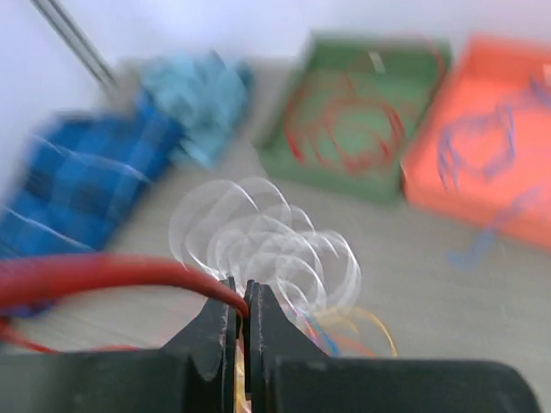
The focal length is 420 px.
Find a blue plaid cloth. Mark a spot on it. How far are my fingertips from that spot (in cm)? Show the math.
Where the fingertips would meet: at (247, 295), depth ~ 14.9 cm
Blue plaid cloth: at (92, 164), depth ~ 58.9 cm
Ahead = object depth - fingertip depth = 58.9 - 14.9 = 44.0 cm
Right of the fingertips ~ -22.5 cm
Down from the fingertips ~ -13.0 cm
Distance = sqrt(ahead**2 + right**2 + down**2) = sqrt(44.0**2 + (-22.5)**2 + (-13.0)**2) = 51.1 cm
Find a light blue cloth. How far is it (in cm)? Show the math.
Position in the image: (202, 91)
Opposite edges: (180, 161), (201, 57)
Size in the image = sqrt((201 - 180)**2 + (161 - 57)**2) = 106 px
True size ~ 15.0 cm
Distance from the camera = focal length * true size / size in the image = 420 * 15.0 / 106 = 59.4 cm
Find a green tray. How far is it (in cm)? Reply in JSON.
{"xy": [393, 73], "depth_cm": 55.8}
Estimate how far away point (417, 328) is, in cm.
42.4
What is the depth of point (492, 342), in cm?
39.7
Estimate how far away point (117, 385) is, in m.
0.035
